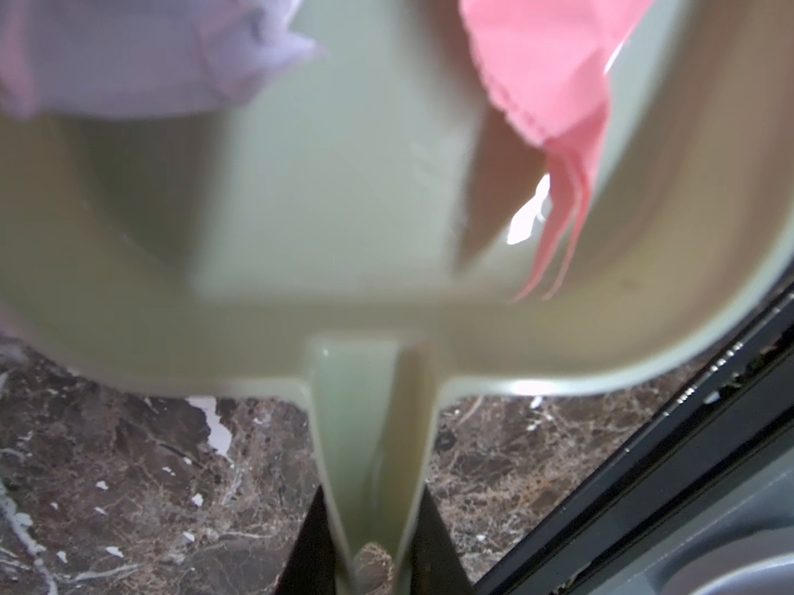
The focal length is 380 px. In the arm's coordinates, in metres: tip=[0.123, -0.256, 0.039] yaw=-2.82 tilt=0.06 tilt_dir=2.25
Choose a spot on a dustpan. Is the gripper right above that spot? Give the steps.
Dustpan: at (209, 207)
Where the gripper would land: (367, 402)
Gap right in the picture ≈ -0.032 m
Gap up in the picture ≈ 0.065 m
Picture right, in the arm's axes = (cos(yaw), sin(yaw)) = (cos(-2.82), sin(-2.82)) = (-0.949, -0.316)
Picture up, in the arm's axes = (-sin(yaw), cos(yaw)) = (0.316, -0.949)
Move = gap right × picture right + gap up × picture up = -0.032 × (-0.949, -0.316) + 0.065 × (0.316, -0.949) = (0.051, -0.052) m
New position = tip + move = (0.123, -0.256) + (0.051, -0.052) = (0.174, -0.308) m
Distance to move = √(0.051² + (-0.052)²) = 0.073 m
Lined up (within 0.02 m)? 0.073 ≥ 0.02, so no
